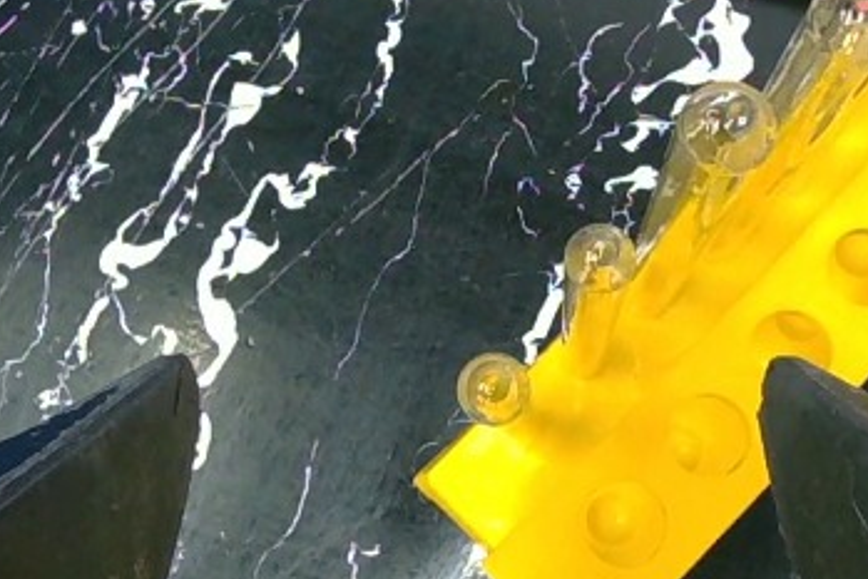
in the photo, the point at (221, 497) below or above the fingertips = Below
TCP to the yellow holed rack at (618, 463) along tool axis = 1.6 inches
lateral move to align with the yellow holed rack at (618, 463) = Right: 1.4 inches
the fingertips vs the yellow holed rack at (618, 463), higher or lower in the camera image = Higher
